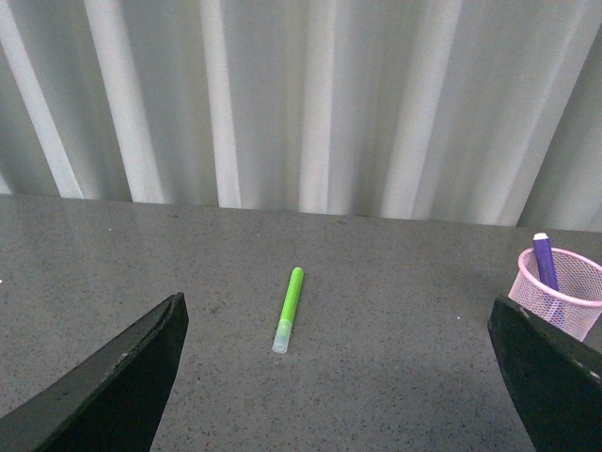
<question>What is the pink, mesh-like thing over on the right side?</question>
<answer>It looks like a small round mesh pen holder.</answer>
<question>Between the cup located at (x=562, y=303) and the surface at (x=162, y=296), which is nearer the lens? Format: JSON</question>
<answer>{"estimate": "cup located at (x=562, y=303)"}</answer>
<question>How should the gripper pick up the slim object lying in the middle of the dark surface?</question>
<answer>Close the jaws gently across its narrow sides near the middle, then lift it straight up.</answer>
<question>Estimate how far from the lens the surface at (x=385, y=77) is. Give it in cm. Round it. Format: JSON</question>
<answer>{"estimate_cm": 57}</answer>
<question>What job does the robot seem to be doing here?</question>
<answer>It seems to be tidying up by putting loose markers away in a holder.</answer>
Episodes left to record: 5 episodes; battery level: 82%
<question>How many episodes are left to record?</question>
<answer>5 episodes</answer>
